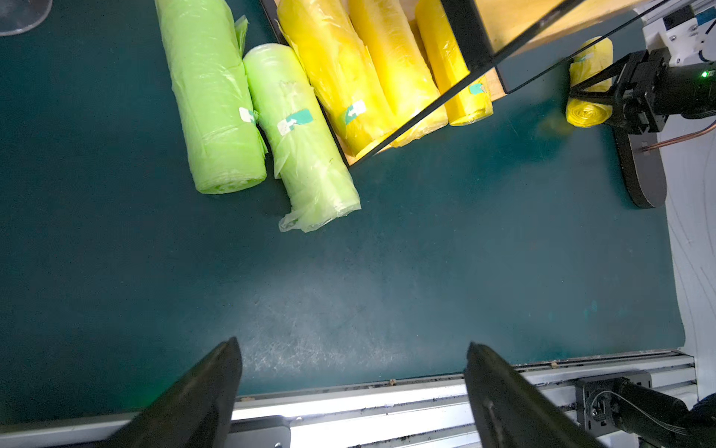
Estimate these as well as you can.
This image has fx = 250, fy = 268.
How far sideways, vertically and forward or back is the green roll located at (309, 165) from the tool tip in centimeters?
3.5 centimetres to the left, 3.3 centimetres up, 12.9 centimetres forward
